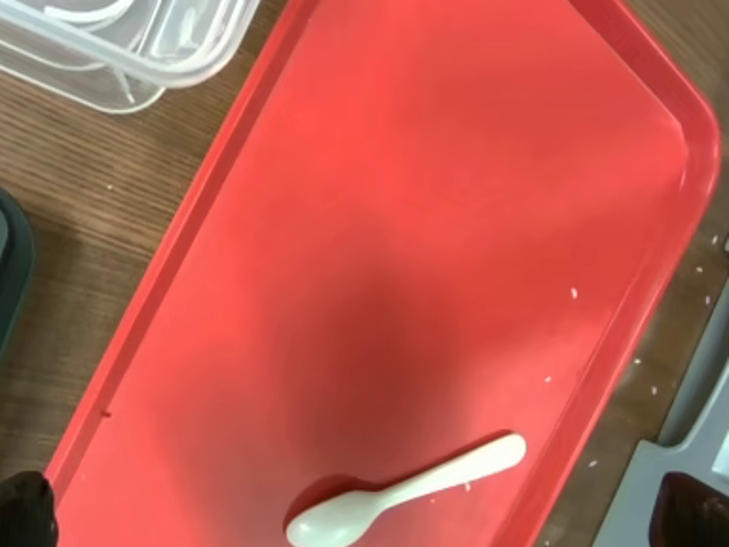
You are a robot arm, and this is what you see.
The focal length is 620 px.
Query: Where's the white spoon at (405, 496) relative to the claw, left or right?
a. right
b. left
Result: a
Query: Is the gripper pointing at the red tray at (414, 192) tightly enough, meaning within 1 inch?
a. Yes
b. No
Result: b
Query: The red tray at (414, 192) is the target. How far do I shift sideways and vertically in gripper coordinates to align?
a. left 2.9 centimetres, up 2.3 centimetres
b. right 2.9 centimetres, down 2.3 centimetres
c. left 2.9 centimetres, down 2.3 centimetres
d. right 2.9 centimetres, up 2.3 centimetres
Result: b
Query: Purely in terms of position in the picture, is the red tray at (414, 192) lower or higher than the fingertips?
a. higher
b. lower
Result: a
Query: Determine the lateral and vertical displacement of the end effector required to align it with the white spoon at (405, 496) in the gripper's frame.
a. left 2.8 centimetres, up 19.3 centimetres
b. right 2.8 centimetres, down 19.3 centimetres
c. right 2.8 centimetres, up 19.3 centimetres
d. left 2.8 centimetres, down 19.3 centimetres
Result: b
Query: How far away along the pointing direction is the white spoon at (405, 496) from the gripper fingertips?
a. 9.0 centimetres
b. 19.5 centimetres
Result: b
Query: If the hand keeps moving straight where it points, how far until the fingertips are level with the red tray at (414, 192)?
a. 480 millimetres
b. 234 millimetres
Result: b
